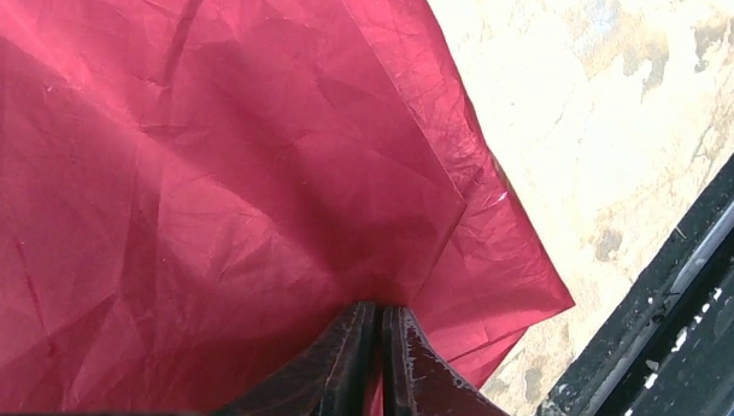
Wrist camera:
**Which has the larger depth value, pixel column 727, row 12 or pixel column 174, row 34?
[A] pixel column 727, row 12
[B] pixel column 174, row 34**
[A]

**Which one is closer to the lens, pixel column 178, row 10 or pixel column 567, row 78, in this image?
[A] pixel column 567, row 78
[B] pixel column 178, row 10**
[B]

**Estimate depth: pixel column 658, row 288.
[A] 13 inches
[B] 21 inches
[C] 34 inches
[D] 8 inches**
[D]

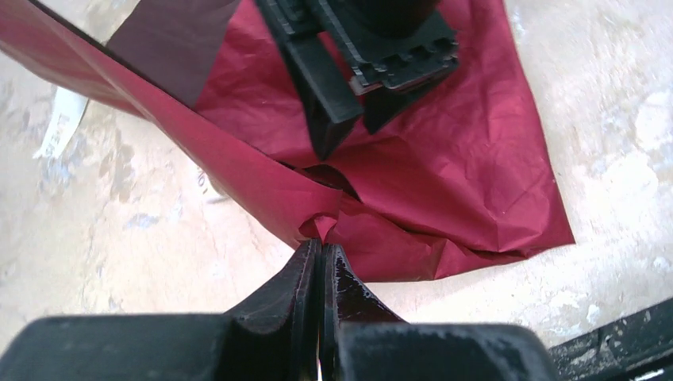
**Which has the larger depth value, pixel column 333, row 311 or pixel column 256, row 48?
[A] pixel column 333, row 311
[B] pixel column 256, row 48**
[B]

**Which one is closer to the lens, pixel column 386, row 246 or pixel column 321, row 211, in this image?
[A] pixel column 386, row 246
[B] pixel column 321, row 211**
[B]

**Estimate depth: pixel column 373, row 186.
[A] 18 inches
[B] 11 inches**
[B]

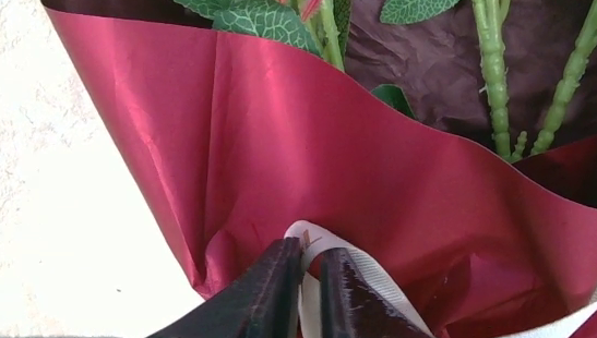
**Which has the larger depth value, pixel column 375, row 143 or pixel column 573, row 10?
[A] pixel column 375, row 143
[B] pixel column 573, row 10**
[B]

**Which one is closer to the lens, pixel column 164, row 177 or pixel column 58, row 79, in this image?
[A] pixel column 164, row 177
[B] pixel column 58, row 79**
[A]

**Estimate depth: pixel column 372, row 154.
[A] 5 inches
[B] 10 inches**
[A]

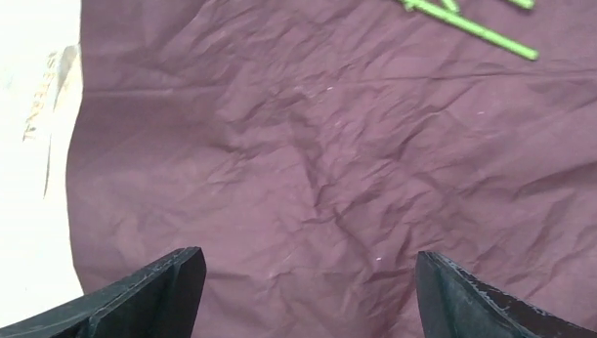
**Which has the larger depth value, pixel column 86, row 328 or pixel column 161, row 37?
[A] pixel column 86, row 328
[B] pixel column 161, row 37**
[B]

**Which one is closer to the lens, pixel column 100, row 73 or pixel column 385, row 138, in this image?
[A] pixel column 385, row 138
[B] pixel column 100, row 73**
[A]

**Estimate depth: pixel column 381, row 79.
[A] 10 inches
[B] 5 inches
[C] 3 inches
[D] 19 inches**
[A]

